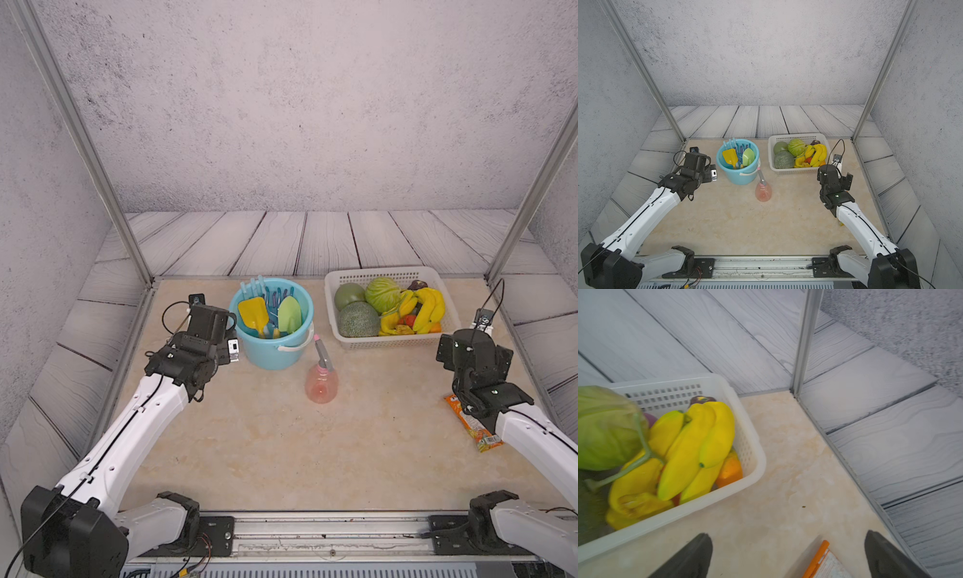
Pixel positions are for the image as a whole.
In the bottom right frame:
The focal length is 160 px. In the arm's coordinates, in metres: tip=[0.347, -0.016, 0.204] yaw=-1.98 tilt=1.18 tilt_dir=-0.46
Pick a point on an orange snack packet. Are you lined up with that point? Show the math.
Orange snack packet: pixel (820, 564)
Spot straight below the gripper: (773, 569)
Error right in the image ≈ 0.070 m
Error up in the image ≈ 0.005 m
Image right, in the arm's axes = (cos(yaw), sin(yaw)) = (cos(-1.98), sin(-1.98)) = (-0.398, -0.917)
Image up, in the arm's axes = (-sin(yaw), cos(yaw)) = (0.917, -0.398)
Move = error right * image right + error up * image up = 0.070 * (-0.398, -0.917) + 0.005 * (0.917, -0.398) = (-0.023, -0.066) m
New position = tip + move = (0.347, -0.016) + (-0.023, -0.066) = (0.324, -0.082) m
Distance to move = sqrt((-0.023)^2 + (-0.066)^2) = 0.070 m
Lined up (within 0.02 m)? 0.070 >= 0.02, so no
